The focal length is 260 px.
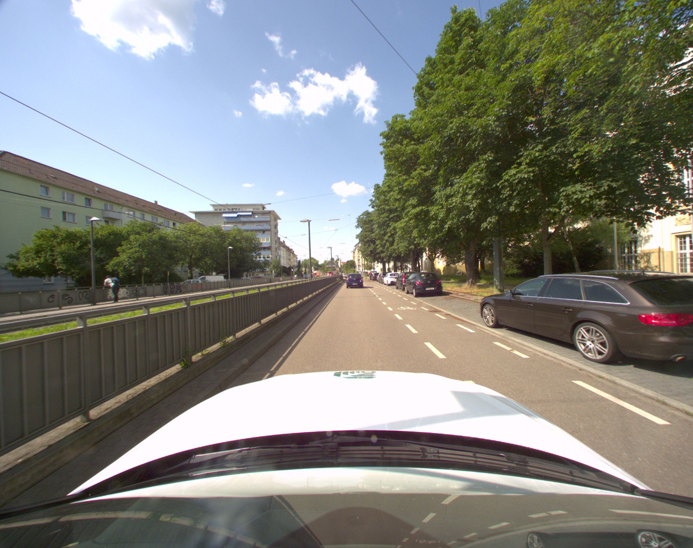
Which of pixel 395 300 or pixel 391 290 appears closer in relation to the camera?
pixel 395 300

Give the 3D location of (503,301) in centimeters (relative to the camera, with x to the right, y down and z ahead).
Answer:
(380, 72, 649)

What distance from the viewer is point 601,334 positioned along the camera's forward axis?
13.5 ft

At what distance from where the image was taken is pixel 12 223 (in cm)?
3026

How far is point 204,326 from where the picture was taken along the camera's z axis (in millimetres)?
4120

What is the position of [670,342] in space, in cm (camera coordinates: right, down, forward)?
(424, 92, 344)

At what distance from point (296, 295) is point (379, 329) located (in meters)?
4.96

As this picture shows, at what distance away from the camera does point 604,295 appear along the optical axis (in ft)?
14.5

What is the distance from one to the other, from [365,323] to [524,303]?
411 centimetres

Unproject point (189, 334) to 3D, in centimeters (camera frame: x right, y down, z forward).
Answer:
(-233, 88, 373)

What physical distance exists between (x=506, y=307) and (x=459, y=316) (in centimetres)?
266

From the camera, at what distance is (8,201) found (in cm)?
3002

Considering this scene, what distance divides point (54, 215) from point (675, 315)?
178 feet

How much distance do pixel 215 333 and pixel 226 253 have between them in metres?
50.2

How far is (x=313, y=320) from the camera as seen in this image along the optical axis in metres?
8.37

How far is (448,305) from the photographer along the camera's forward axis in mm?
11465

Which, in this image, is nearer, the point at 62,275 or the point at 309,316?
the point at 309,316

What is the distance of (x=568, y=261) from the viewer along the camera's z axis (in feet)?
79.8

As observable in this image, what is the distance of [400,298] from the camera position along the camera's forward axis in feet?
50.1

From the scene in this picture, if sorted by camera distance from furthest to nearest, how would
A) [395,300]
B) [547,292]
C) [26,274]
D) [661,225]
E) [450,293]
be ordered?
[26,274]
[661,225]
[450,293]
[395,300]
[547,292]

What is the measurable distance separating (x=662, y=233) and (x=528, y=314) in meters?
26.3

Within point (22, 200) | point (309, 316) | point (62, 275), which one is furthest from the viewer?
point (22, 200)

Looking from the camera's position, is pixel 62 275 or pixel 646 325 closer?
pixel 646 325
